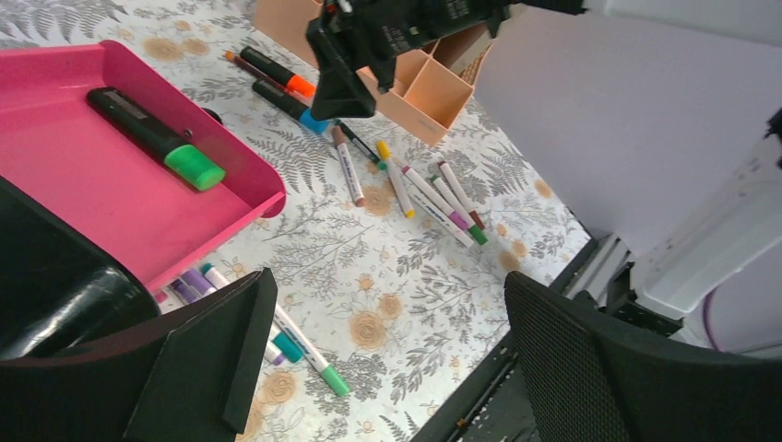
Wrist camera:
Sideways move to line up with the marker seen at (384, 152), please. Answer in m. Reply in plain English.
The arm's lateral step to align the jaws with the marker seen at (384, 152) is 0.011 m to the left.
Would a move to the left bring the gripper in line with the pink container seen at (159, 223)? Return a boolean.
True
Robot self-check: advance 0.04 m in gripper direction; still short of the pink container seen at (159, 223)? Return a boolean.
True
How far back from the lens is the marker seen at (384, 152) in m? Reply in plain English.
The range from the camera to the marker seen at (384, 152) is 0.559 m.
